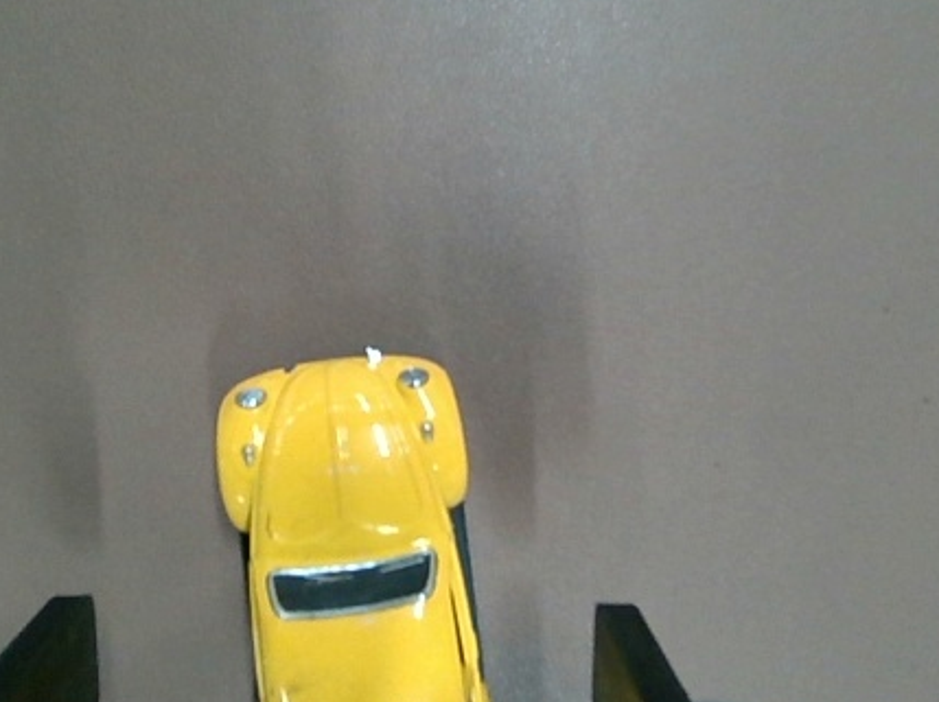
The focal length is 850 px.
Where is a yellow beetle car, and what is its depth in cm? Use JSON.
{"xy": [342, 451], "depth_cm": 14.7}
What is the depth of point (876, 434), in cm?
18.1
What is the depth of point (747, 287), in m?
0.18
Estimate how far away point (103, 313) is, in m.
0.17
